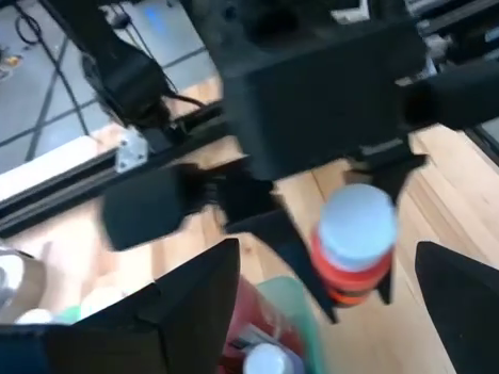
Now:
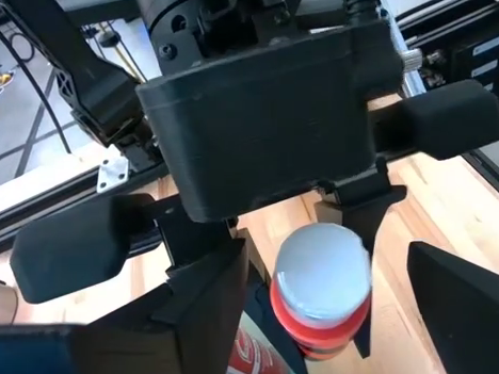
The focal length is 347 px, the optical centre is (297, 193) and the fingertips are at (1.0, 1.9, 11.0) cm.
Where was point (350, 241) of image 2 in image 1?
[379, 198]
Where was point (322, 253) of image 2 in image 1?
[356, 207]
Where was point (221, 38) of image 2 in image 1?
[267, 27]
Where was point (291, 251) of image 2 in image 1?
[331, 206]
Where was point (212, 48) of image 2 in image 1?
[260, 35]
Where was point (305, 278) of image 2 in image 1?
[342, 228]
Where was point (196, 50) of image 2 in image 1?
[246, 38]
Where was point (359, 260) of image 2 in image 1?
[386, 214]
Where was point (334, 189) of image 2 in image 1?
[363, 157]
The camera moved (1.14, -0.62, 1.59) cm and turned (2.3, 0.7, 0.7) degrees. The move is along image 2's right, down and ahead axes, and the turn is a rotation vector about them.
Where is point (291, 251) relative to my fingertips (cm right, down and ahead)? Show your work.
In image 1: (331, 206)
Lens distortion: small
Without the rotation = (331, 206) rotated by (-2.3, -0.7, -0.7) degrees = (327, 220)
Disparity in x = 327 - 291 = 36 px
Pixels from centre = 327 - 297 = 30 px
Depth = (focal length * move right - pixels from centre * move ahead) / disparity = (347 * 1.14 - 30 * 1.59) / 36 = (395.58 - 47.7) / 36 = 347.88 / 36 = 9.7 cm
Right of the camera = (x - centre x) * depth / focal length = (291 - 297) * 9.7 / 347 = -0.2 cm
Down from the camera = (y - centre y) * depth / focal length = (251 - 193) * 9.7 / 347 = 1.6 cm
From the fingertips = (right, down, depth) - fingertips = (-0.2, 1.6, 9.7) - (1.0, 1.9, 11.0) = (-1.2, -0.3, -1.3) cm
Between the fingers? yes
